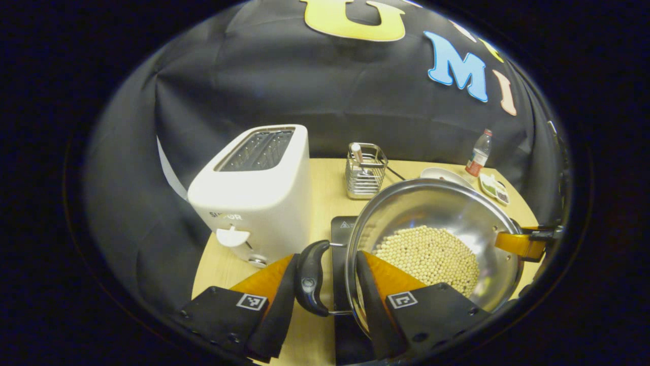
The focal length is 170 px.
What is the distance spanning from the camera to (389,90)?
0.357 metres

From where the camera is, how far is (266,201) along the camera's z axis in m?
0.135

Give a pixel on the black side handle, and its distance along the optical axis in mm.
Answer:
(310, 276), 102 mm

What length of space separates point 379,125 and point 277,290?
497 millimetres

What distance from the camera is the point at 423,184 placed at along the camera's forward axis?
0.209 m

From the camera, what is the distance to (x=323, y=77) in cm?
32.9

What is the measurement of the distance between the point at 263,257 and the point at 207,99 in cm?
49.7

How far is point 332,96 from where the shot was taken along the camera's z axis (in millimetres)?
373

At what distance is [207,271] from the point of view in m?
0.201

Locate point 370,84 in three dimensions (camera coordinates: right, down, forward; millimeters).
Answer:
(124, -314, 346)

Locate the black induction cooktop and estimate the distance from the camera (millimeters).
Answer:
(341, 229), 245 millimeters

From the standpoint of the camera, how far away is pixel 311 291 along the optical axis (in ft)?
0.300

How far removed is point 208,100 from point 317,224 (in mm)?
494

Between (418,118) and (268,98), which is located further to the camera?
(418,118)

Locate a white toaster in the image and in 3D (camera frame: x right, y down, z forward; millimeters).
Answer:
[254,193], at (-64, 8, 138)

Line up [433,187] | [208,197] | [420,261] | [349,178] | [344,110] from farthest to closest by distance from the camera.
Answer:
1. [344,110]
2. [349,178]
3. [433,187]
4. [420,261]
5. [208,197]

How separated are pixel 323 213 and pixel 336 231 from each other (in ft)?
0.316

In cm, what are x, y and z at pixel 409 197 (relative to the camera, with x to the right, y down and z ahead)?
(12.3, 1.9, 21.3)

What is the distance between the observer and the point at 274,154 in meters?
0.207

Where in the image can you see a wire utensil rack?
(365, 175)

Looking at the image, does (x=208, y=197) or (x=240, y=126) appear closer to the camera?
(x=208, y=197)

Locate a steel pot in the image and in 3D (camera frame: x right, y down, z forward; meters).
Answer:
(431,208), at (0.174, 0.042, 0.220)
